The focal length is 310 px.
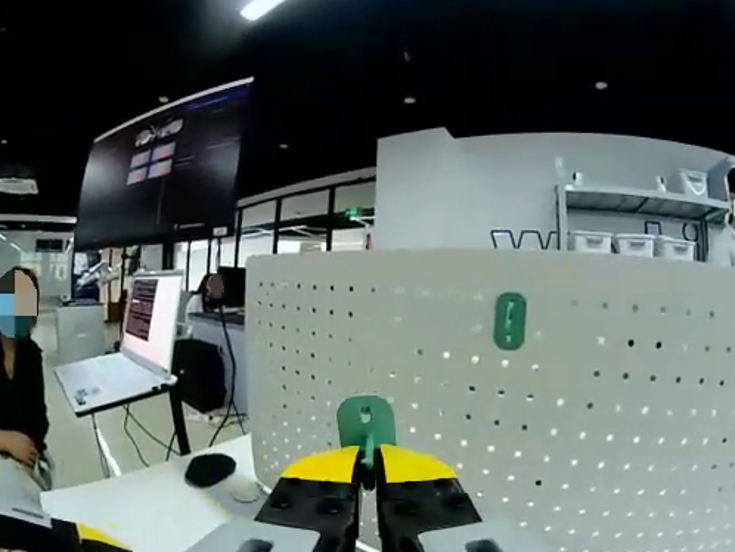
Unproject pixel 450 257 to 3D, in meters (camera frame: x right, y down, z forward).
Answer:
(0.070, -0.016, 0.255)

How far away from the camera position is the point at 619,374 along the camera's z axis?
0.17 meters

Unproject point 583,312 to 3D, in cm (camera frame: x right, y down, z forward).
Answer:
(16.1, 2.4, 19.1)

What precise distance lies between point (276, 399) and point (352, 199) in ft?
13.06

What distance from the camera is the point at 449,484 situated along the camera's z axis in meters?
0.07

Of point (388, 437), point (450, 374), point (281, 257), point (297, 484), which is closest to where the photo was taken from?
point (297, 484)

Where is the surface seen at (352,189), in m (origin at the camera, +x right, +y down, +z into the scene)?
(-0.208, -1.188, 4.178)

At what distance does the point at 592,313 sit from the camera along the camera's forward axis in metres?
0.19

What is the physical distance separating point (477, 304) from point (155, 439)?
7.495 ft

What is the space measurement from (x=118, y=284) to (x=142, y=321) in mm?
4002

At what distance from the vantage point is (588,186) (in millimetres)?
1672

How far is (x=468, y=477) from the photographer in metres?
0.23

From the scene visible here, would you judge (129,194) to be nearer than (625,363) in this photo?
No

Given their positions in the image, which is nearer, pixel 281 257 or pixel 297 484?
pixel 297 484

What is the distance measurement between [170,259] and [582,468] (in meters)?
0.89

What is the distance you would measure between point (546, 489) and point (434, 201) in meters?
2.80

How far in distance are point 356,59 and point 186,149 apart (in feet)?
6.78

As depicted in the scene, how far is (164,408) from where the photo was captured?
6.774ft

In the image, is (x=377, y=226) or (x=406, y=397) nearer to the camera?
(x=406, y=397)

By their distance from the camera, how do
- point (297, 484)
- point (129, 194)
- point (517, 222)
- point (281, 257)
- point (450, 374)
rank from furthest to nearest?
point (517, 222) → point (129, 194) → point (281, 257) → point (450, 374) → point (297, 484)

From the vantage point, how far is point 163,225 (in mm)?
544

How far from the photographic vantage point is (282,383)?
371 millimetres

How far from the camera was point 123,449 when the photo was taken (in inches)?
51.83
